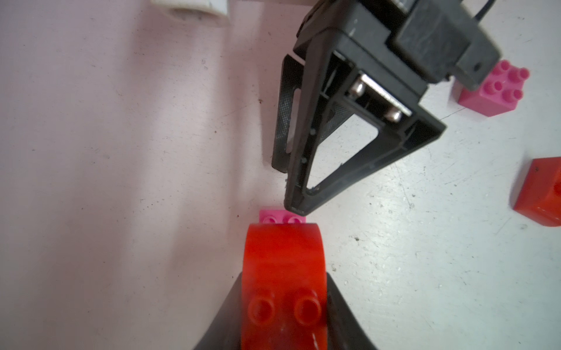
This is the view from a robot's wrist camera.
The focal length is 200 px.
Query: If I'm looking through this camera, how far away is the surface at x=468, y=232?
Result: 17.0 cm.
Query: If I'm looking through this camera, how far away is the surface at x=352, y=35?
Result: 7.0 cm.
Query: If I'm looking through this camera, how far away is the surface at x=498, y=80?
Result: 15.1 cm.
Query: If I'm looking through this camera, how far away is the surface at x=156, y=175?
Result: 16.7 cm.
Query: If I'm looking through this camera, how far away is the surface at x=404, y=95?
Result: 8.2 cm.
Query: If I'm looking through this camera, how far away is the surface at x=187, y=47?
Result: 17.0 cm.
